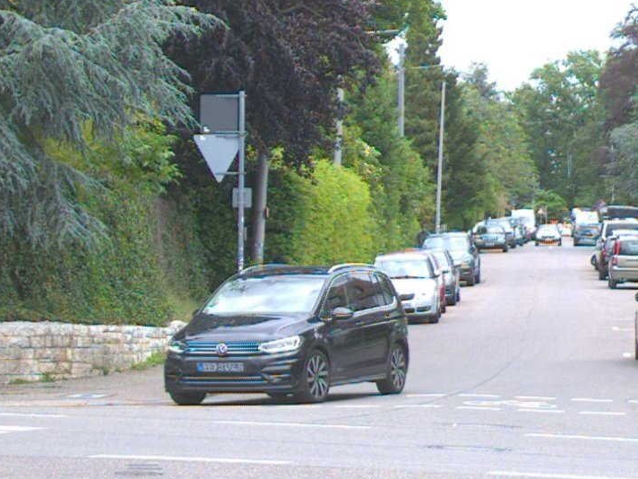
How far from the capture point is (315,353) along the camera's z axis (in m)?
35.6

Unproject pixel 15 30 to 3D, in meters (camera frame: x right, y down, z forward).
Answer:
(-4.20, -2.86, 42.89)

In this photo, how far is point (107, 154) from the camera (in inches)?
1961

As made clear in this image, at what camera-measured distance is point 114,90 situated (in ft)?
137

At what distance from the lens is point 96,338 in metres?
42.9

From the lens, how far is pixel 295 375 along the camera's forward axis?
35.7 m

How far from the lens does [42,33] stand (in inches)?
1704

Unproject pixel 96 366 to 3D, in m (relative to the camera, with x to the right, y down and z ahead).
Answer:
(-3.09, 1.75, 42.80)

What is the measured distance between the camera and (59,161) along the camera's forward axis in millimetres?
41525

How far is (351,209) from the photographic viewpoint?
2640 inches

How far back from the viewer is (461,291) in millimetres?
66539
